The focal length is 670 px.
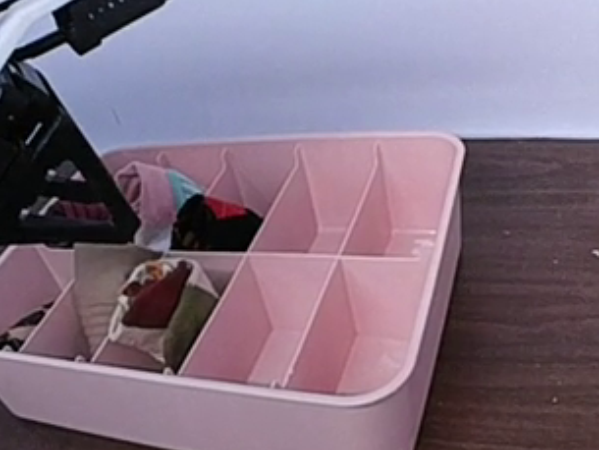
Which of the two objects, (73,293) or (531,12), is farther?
(531,12)

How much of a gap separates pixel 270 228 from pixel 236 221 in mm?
23

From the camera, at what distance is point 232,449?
344mm

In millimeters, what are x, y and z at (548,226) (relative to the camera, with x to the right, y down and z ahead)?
(186, -1, 476)

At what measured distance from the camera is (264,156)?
0.502 meters

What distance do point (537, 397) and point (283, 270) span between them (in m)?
0.168

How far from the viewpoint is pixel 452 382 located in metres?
0.379

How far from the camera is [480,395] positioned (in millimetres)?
365

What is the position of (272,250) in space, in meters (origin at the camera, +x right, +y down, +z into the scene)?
(-0.018, 0.017, 0.446)

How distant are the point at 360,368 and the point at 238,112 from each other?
37.3 cm

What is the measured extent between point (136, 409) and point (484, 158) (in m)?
0.372

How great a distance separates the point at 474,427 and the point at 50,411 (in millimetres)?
261

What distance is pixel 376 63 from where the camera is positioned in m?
0.613

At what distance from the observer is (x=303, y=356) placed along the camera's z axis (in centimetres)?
34.5

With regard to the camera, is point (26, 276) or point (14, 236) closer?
point (14, 236)

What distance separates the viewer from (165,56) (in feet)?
2.221

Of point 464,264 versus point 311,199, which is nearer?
point 464,264

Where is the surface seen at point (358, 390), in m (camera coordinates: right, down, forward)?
(0.035, 0.097, 0.384)

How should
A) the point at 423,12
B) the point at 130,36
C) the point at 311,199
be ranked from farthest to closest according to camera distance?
the point at 130,36
the point at 423,12
the point at 311,199

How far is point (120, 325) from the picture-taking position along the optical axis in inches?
14.70

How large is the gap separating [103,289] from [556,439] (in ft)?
0.938

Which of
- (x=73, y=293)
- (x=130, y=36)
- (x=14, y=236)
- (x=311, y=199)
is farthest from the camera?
(x=130, y=36)

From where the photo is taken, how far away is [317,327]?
362mm
